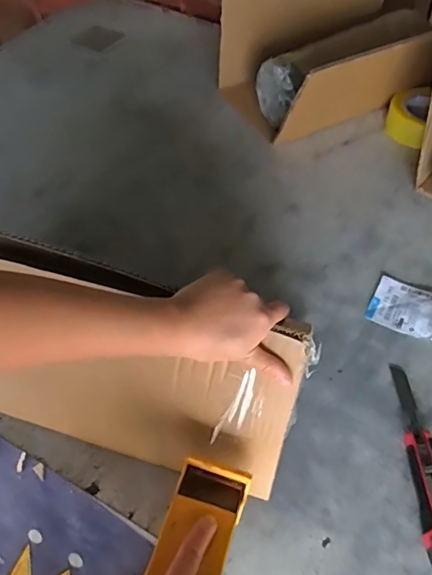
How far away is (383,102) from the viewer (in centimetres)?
88.4

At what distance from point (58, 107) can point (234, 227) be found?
0.442m

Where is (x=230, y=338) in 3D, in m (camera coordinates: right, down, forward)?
(0.013, 0.043, 0.415)

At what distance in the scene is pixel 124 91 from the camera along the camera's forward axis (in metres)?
0.966

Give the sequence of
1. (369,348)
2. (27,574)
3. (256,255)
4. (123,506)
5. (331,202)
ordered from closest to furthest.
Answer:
(123,506) < (369,348) < (256,255) < (331,202) < (27,574)

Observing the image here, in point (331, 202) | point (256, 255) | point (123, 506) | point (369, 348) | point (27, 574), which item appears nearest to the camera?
point (123, 506)

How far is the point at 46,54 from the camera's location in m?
1.062

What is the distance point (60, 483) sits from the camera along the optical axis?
126.6cm

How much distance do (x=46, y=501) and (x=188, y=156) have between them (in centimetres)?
93.1

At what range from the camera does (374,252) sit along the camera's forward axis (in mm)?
710

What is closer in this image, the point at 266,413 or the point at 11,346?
the point at 11,346

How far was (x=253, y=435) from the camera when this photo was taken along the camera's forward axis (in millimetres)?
462

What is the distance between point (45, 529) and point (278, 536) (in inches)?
36.68

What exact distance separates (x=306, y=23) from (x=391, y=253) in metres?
0.505

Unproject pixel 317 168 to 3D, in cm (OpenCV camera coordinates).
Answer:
(17.3, -20.0, 83.1)

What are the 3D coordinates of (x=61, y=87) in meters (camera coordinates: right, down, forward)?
(-0.293, -0.383, 0.978)

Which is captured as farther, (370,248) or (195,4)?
(195,4)

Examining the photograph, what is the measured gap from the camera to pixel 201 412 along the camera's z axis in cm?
47.7

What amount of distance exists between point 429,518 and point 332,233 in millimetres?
408

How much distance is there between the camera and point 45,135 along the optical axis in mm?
900

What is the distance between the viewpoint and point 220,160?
855mm

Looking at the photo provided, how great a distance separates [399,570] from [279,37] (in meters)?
0.892

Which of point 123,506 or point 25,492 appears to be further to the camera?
point 25,492
